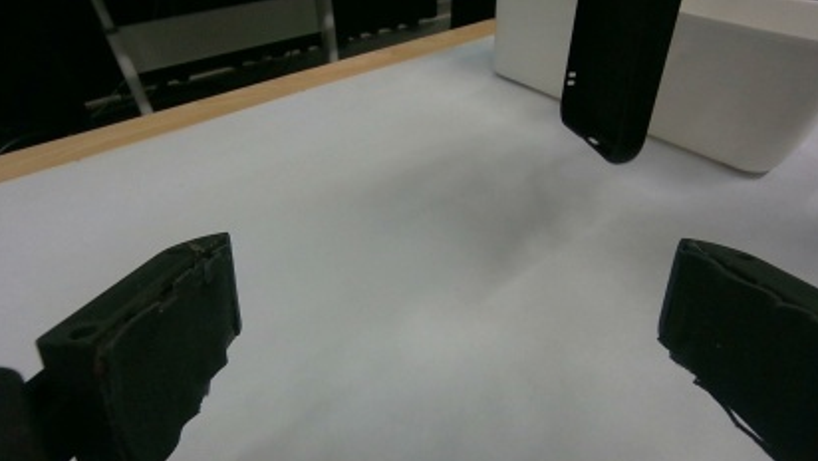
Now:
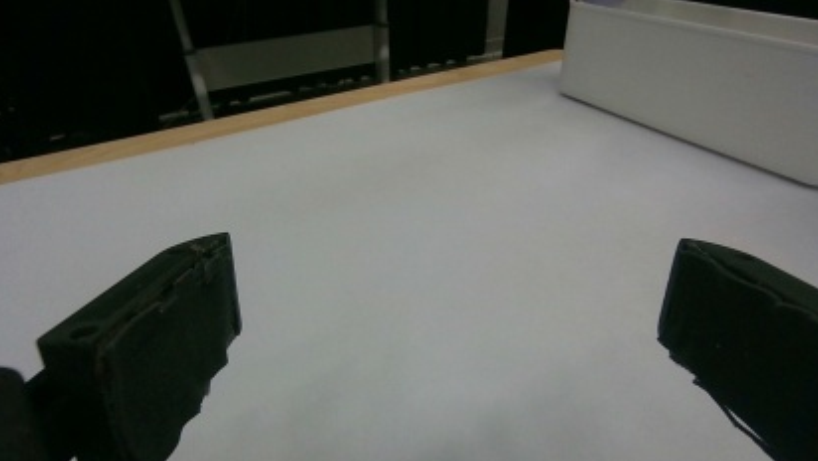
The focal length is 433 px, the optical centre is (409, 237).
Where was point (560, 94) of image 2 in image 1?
[496, 74]
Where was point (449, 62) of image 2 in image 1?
[401, 27]
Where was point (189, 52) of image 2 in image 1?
[111, 31]
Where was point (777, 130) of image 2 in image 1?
[713, 113]
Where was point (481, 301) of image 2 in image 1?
[394, 344]
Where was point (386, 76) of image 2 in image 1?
[333, 47]
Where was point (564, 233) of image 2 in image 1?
[491, 248]
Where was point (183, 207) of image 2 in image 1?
[58, 247]
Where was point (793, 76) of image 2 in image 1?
[726, 57]
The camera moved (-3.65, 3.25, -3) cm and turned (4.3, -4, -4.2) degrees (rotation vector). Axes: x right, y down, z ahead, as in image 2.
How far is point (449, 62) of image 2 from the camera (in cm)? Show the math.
Same point in image 1: (401, 27)
Lens distortion: small
With the camera's turn undone = (401, 27) rotated by (-4.3, 4, 4.2) degrees = (445, 66)
Disparity in x = 445 - 449 = -4 px, too small to triangulate
Depth by eye: about 263.0 cm
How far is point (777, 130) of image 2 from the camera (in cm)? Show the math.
Same point in image 1: (713, 113)
Lens distortion: small
With the camera's turn undone = (713, 113) rotated by (-4.3, 4, 4.2) degrees = (762, 166)
Disparity in y = 166 - 130 = 36 px
Pixels from centre = 166 - 237 = -71 px
Depth = (focal length * move down - pixels from centre * move ahead) / disparity = (433 * 3.25 - (-71) * (-3)) / 36 = (1407.25 - 213) / 36 = 1194.25 / 36 = 33.2 cm
